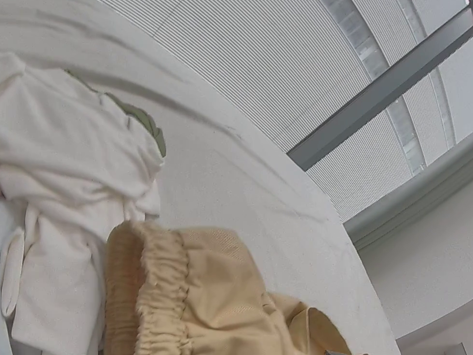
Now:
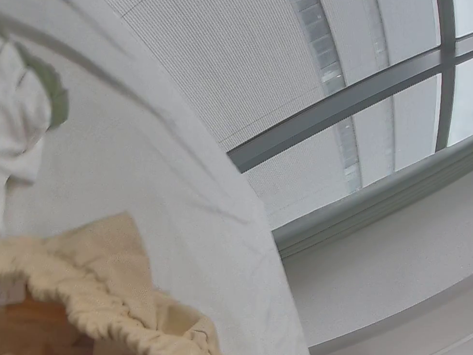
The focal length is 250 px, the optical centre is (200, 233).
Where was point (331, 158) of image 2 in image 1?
[387, 139]
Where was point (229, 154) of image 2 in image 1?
[289, 155]
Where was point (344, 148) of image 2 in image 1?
[398, 125]
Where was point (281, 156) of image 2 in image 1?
[340, 147]
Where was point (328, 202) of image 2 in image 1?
[394, 186]
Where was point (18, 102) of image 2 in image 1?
[138, 147]
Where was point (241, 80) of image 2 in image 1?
[287, 81]
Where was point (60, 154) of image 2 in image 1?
[169, 186]
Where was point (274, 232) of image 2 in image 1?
[345, 225]
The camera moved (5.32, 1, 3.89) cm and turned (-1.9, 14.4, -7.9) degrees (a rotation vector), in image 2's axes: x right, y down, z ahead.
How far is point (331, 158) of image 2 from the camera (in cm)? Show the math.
In image 1: (387, 139)
Lens distortion: too large to triangulate
Depth by eye ≈ 147.2 cm
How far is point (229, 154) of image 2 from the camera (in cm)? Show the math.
In image 1: (289, 155)
Lens distortion: too large to triangulate
Depth by eye ≈ 149.2 cm
